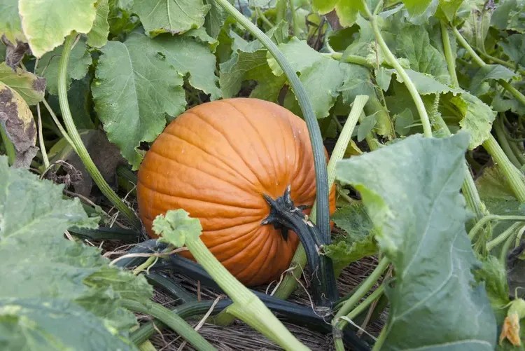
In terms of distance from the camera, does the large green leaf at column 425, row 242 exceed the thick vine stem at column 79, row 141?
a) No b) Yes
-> a
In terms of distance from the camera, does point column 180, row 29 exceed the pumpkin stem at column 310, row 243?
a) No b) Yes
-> b
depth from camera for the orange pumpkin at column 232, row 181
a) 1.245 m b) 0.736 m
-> a
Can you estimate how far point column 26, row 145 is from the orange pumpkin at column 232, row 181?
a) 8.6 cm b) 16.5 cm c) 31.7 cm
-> c
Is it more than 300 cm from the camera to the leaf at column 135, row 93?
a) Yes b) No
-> b
